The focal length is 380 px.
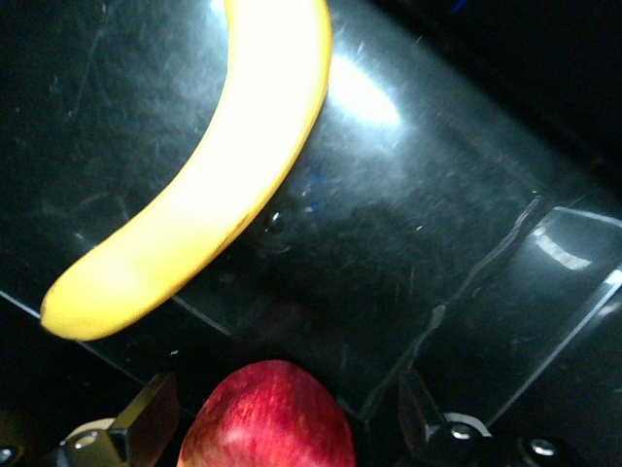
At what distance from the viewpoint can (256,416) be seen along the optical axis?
136 mm

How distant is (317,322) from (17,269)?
150 millimetres

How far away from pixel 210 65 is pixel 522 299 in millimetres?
178

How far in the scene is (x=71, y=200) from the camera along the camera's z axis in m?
0.176

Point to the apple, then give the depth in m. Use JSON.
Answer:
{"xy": [267, 416], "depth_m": 0.136}

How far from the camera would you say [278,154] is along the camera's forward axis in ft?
0.443

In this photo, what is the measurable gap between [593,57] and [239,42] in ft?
0.378

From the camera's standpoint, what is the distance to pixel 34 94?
0.167 m

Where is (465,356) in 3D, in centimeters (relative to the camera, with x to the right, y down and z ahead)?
(7.4, 5.9, 18.5)

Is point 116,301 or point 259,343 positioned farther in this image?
point 259,343

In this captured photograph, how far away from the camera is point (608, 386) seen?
0.154 metres

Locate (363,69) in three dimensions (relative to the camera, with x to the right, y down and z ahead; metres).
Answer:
(0.021, -0.071, 0.159)

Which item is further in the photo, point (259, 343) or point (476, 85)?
point (259, 343)

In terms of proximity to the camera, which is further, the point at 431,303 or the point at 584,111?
the point at 431,303

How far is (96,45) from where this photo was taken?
0.530 feet

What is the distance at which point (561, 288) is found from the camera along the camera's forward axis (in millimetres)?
176

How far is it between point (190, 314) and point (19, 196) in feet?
0.321

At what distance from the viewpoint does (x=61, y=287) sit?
15.1 cm
